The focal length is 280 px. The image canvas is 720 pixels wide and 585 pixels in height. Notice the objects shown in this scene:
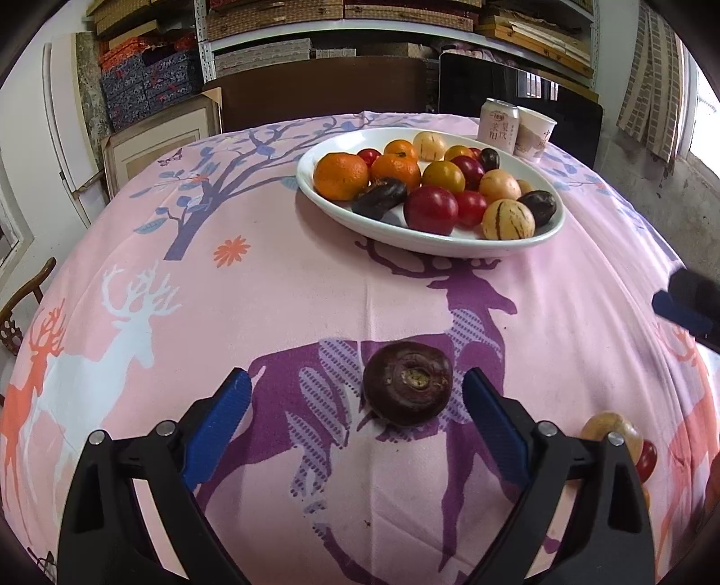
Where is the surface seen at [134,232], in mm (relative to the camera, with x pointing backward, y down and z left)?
(-231, -72, 248)

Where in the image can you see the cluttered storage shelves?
[341,27]

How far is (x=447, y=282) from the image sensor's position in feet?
0.579

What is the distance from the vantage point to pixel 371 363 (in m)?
0.118

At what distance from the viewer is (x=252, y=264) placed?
191 mm

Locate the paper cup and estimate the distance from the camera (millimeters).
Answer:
(535, 133), 312 millimeters

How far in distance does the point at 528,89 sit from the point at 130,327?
121.00 inches

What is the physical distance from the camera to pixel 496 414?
80 mm

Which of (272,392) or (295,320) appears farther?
(295,320)

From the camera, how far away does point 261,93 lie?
82.2cm

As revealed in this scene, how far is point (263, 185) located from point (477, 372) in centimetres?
27.1

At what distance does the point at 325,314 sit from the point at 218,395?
83 millimetres

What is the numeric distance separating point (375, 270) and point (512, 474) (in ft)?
0.482

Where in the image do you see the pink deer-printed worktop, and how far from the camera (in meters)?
(269, 288), 0.176 meters

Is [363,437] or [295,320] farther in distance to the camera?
[295,320]

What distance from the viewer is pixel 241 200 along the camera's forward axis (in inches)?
10.00

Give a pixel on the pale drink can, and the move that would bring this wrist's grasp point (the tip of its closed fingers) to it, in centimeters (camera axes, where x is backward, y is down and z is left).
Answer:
(498, 121), offset (-18.3, -29.8, -21.5)

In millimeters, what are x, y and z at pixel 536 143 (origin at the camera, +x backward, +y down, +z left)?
(-324, -247, -292)

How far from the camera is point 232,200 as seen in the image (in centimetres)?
25.8

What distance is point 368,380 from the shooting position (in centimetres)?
11.4

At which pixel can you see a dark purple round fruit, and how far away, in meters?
[407,383], 0.109 meters
